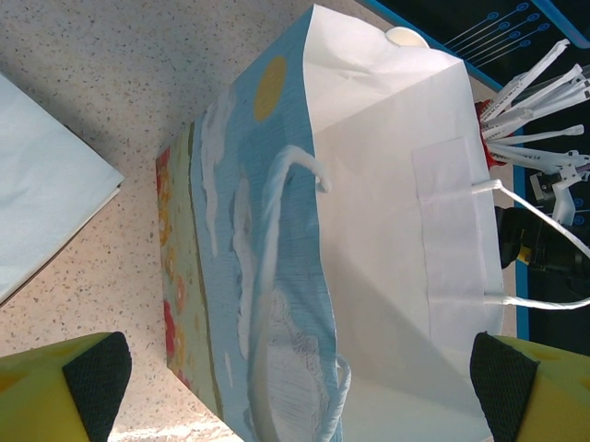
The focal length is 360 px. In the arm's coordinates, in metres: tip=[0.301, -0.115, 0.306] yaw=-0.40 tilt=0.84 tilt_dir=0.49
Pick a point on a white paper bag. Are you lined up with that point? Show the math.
White paper bag: pixel (387, 231)
Where the gripper would land if lowered vertically: (120, 294)
Error right in the image ≈ 0.151 m
Error up in the image ≈ 0.051 m
Image right, in the arm's axes = (cos(yaw), sin(yaw)) = (cos(-0.40), sin(-0.40)) = (0.921, -0.389)
Image up, in the arm's axes = (-sin(yaw), cos(yaw)) = (0.389, 0.921)
Move = error right × image right + error up × image up = 0.151 × (0.921, -0.389) + 0.051 × (0.389, 0.921) = (0.159, -0.012) m
Goal = tip + move = (0.301, -0.115) + (0.159, -0.012) = (0.460, -0.127) m
Distance to move = √(0.159² + (-0.012)²) = 0.159 m
Lined up (within 0.02 m)? 0.159 ≥ 0.02, so no
